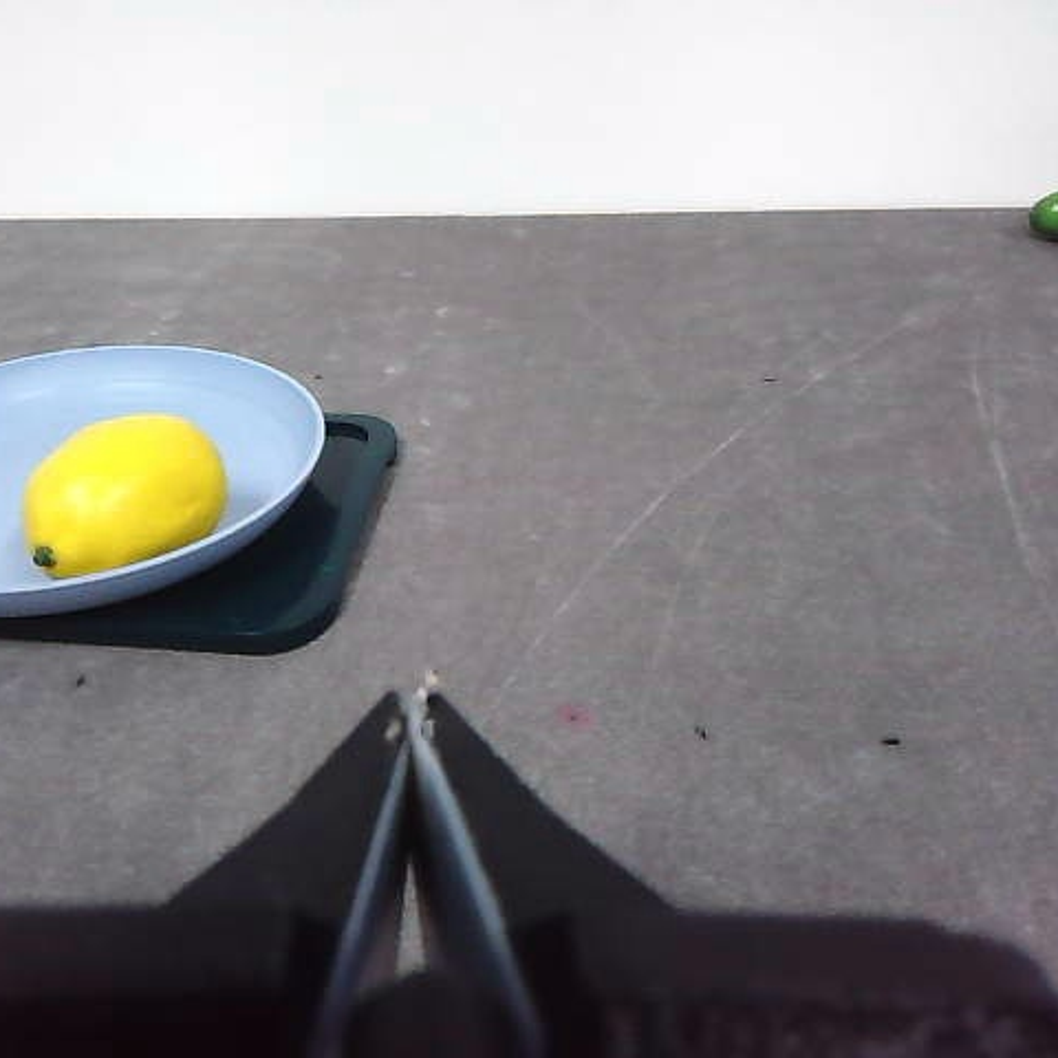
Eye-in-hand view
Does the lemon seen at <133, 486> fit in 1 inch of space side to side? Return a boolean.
false
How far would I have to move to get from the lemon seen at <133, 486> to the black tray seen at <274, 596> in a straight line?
about 2.4 inches
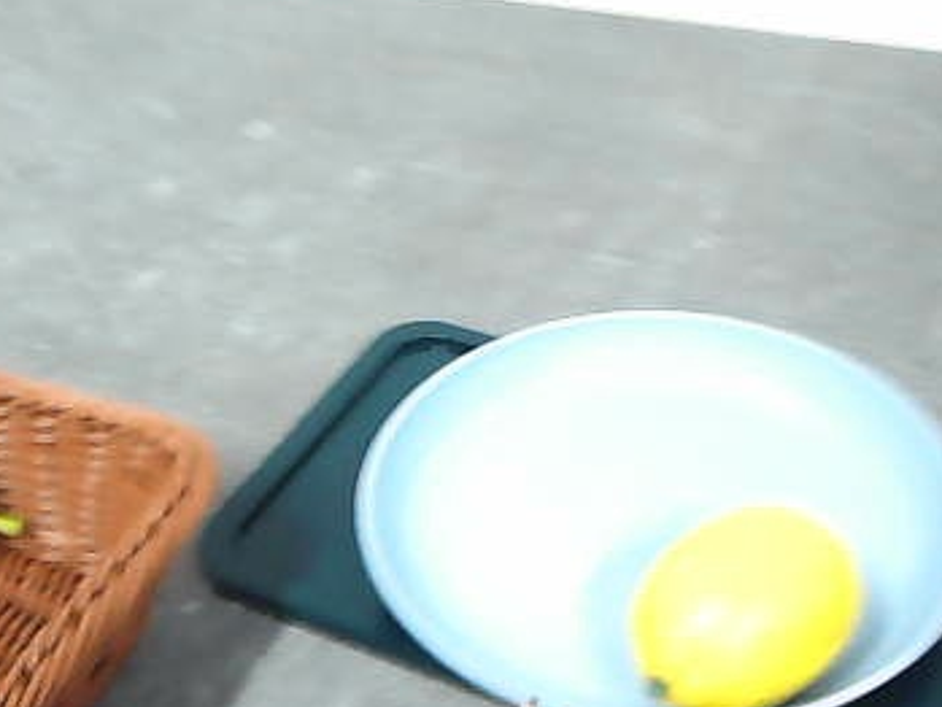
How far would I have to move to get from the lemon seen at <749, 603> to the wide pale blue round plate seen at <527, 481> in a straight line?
about 4.8 inches
